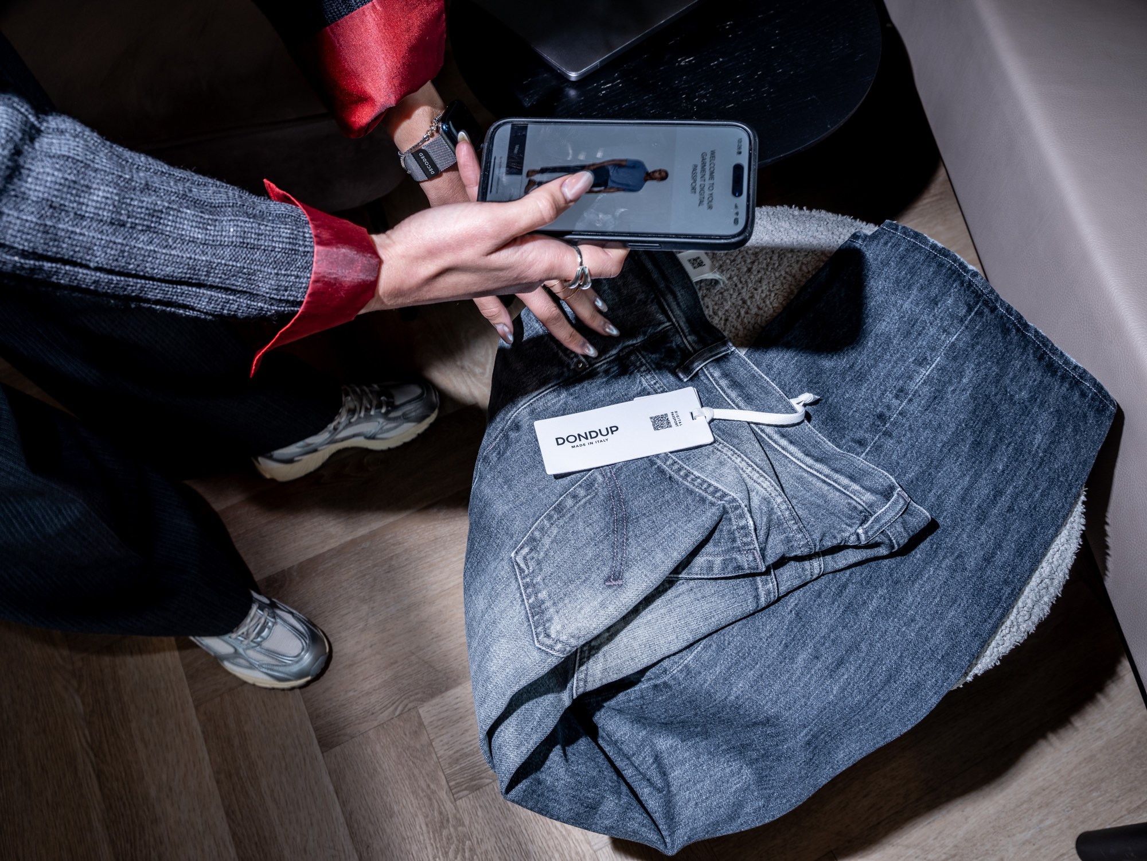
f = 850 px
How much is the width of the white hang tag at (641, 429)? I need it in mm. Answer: The white hang tag at (641, 429) is roughly 39 millimeters across.
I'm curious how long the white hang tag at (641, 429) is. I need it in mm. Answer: The real-world length of the white hang tag at (641, 429) comes to approximately 188 millimeters.
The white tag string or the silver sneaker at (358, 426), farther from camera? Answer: Of the white tag string and the silver sneaker at (358, 426), the one farther from the camera is the silver sneaker.
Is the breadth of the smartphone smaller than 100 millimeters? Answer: yes
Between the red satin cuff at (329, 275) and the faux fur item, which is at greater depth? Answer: Comparing the faux fur item and the red satin cuff at (329, 275), the more distant object is the faux fur item.
